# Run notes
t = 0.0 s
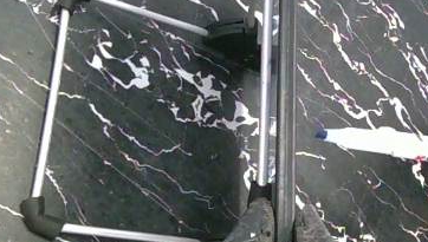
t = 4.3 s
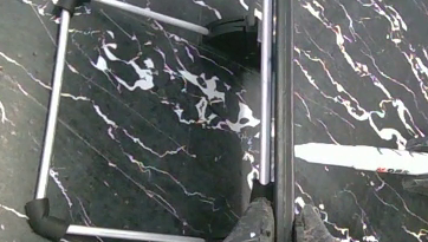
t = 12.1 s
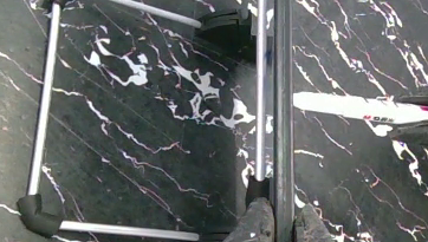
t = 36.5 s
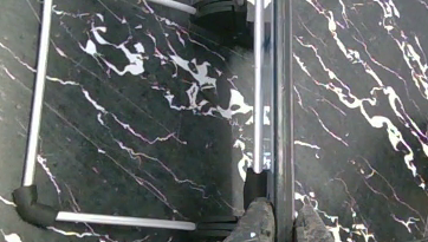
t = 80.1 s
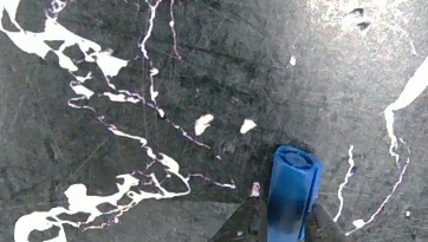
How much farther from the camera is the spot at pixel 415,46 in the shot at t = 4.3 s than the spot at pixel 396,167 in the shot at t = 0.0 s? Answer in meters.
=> 0.095
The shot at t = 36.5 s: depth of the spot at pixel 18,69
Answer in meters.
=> 0.302
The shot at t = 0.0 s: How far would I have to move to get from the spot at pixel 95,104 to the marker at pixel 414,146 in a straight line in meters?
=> 0.205
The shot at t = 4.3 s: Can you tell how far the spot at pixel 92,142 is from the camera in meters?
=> 0.317
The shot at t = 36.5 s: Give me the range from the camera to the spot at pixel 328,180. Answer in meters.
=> 0.420
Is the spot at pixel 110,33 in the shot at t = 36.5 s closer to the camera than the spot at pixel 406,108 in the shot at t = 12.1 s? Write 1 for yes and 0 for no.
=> 0
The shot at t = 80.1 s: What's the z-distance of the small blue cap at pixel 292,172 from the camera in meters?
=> 0.135
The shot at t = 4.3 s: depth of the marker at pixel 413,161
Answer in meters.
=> 0.205
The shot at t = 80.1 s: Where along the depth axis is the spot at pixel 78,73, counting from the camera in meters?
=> 0.130
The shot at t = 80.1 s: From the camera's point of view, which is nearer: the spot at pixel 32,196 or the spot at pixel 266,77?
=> spot at pixel 266,77
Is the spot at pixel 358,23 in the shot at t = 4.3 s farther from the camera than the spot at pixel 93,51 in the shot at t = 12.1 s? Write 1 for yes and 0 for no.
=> 1
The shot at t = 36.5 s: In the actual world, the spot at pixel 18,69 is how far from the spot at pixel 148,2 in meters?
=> 0.105
